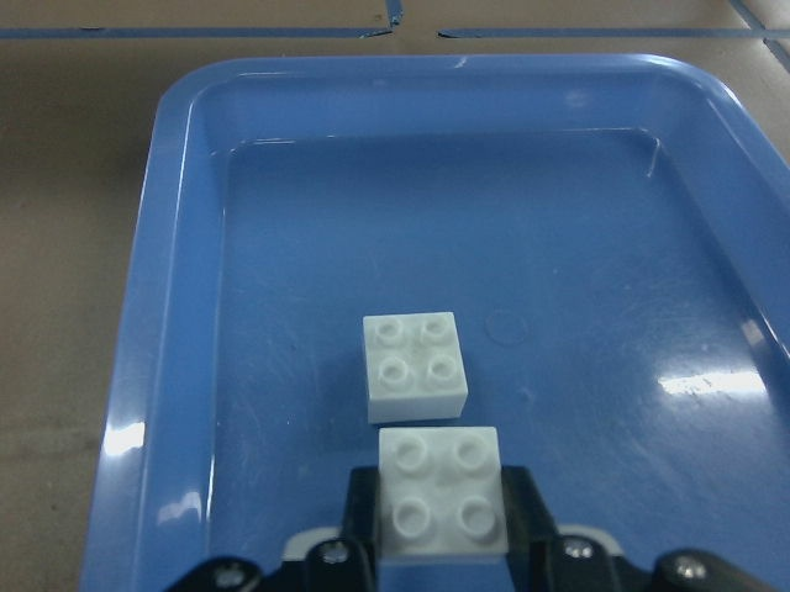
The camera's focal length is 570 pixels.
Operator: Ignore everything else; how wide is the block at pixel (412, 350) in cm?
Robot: 3.1
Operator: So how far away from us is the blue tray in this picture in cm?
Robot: 26.6
